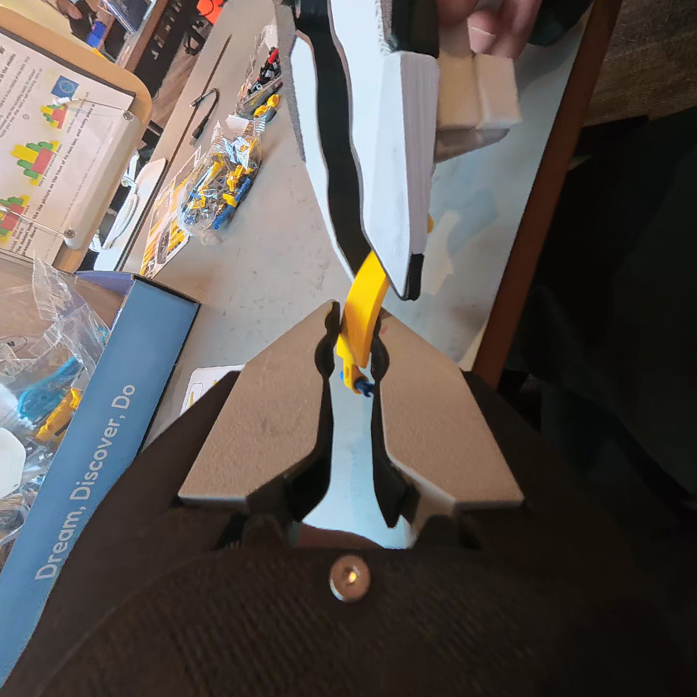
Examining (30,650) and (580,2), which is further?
(580,2)

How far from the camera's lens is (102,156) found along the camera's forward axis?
48.1cm

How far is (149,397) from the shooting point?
0.293 metres

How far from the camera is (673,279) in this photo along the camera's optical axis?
18.0 centimetres

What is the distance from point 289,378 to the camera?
0.093 m

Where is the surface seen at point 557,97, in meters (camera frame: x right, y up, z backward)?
(0.091, 0.110, -0.146)

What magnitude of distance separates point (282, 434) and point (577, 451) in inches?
10.95

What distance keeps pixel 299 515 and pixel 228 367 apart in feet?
0.626

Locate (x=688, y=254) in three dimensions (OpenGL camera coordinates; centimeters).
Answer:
(17.8, 4.9, -17.6)

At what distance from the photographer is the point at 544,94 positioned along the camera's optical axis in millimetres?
151

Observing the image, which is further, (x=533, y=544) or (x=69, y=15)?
(x=69, y=15)

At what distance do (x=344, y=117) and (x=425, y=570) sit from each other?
145 mm

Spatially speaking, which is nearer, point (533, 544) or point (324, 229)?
point (533, 544)

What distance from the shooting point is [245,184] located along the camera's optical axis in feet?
1.041

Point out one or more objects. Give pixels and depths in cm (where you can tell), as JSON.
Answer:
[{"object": "blue box", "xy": [91, 461], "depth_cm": 27.1}, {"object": "small blue pin", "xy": [363, 385]}, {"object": "picture sheet", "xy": [11, 142], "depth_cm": 45.4}]

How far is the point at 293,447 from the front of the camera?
7.5 cm

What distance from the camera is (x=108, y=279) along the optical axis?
342mm

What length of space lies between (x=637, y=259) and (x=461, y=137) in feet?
0.522
